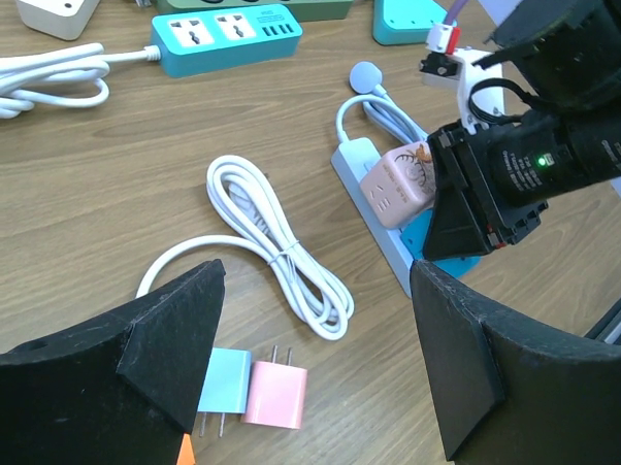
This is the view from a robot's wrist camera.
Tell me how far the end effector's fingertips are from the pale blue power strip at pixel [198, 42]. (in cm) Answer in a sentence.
Measured from the fingertips, the pale blue power strip at pixel [198, 42] is 33.1cm away.
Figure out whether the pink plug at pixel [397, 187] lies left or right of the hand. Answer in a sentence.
Horizontally, the pink plug at pixel [397, 187] is offset from the gripper to the right.
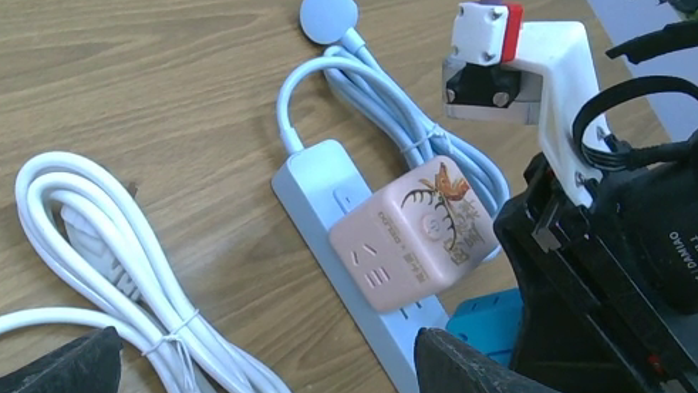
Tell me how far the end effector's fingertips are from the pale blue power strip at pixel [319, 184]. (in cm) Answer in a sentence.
Measured from the fingertips, the pale blue power strip at pixel [319, 184] is 18.1cm away.
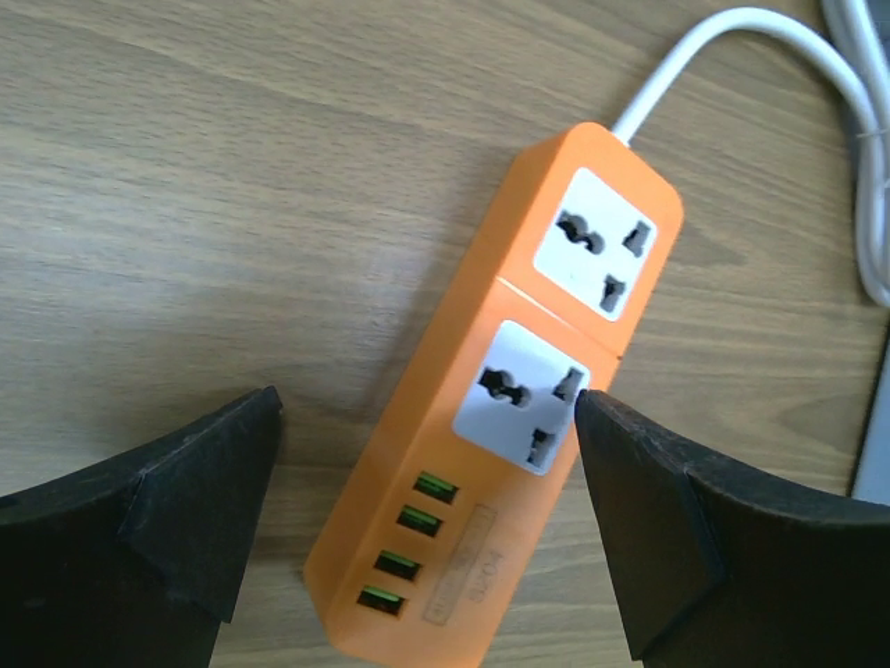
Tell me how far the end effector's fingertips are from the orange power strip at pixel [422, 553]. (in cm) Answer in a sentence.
Measured from the fingertips, the orange power strip at pixel [422, 553] is 3.9cm away.
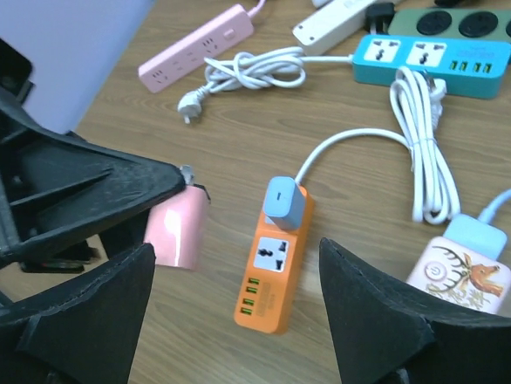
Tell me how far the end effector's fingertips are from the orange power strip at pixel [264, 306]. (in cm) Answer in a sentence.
Measured from the fingertips, the orange power strip at pixel [264, 306] is 21.2cm away.
